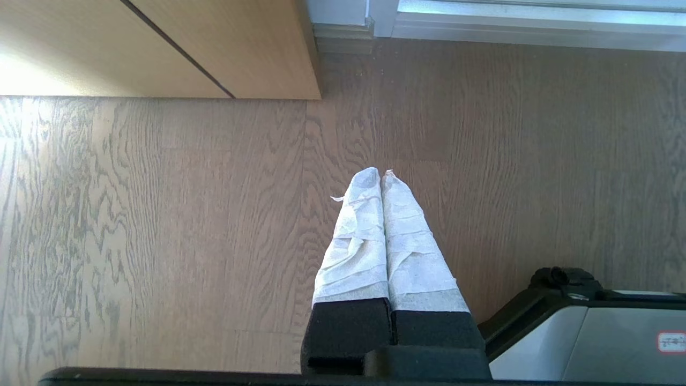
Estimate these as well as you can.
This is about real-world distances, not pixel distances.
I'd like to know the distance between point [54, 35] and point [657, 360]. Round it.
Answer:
around 77 cm
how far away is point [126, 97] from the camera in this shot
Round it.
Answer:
around 65 cm
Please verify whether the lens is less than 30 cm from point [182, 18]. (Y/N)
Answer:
N
